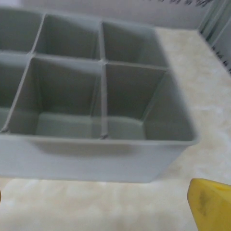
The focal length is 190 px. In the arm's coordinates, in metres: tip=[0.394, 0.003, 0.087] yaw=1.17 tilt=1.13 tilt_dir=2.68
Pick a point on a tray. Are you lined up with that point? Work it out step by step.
Tray: pixel (84, 154)
Going straight down, the gripper lands at: (82, 221)
Error right in the picture ≈ -0.004 m
Error up in the picture ≈ 0.031 m
Picture right, in the arm's axes = (cos(yaw), sin(yaw)) = (cos(1.17), sin(1.17)) = (0.390, 0.921)
Picture up, in the arm's axes = (-sin(yaw), cos(yaw)) = (-0.921, 0.390)
Move = error right × picture right + error up × picture up = -0.004 × (0.390, 0.921) + 0.031 × (-0.921, 0.390) = (-0.030, 0.008) m
Target = tip + move = (0.394, 0.003) + (-0.030, 0.008) = (0.364, 0.011) m
Distance to move = √((-0.030)² + 0.008²) = 0.031 m
Lined up (within 0.02 m)? 0.031 ≥ 0.02, so no
